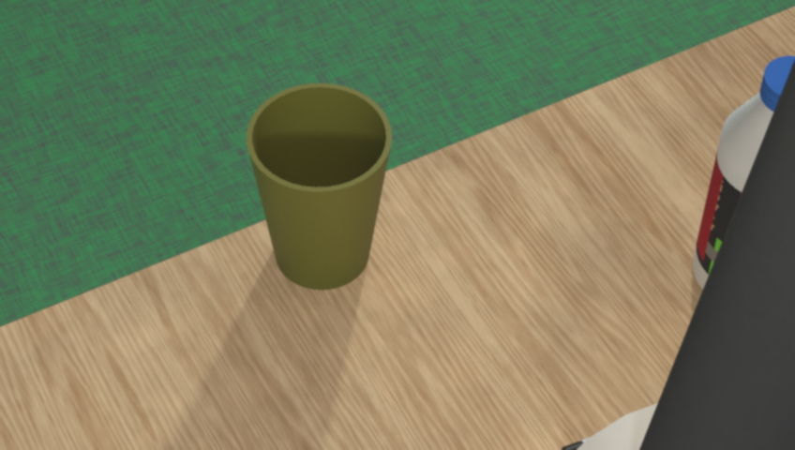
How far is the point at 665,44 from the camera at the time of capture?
2324 millimetres

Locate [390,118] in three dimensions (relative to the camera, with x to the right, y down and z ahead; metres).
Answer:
(-0.009, -0.129, 2.237)

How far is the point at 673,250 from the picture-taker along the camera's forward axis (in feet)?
3.44

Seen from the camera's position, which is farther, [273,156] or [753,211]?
[273,156]

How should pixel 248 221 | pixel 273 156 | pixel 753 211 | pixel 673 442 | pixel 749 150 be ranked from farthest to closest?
pixel 248 221
pixel 273 156
pixel 749 150
pixel 673 442
pixel 753 211

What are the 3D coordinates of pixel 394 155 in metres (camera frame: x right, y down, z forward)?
(-0.004, -0.083, 2.200)

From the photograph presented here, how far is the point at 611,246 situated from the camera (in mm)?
1050

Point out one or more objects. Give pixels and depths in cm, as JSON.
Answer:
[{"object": "cup", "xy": [320, 155], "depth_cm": 102.3}]

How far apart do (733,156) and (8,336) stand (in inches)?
15.70

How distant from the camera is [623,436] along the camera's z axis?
31.95 inches

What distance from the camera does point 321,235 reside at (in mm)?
979

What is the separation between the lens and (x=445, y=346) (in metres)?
1.00

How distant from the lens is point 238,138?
2.21m

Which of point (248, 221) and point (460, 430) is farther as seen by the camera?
point (248, 221)

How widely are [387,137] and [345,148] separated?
0.05 metres

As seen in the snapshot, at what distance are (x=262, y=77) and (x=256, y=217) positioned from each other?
0.22 meters

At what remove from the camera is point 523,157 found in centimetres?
109.1

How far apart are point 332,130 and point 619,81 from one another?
21.3 cm
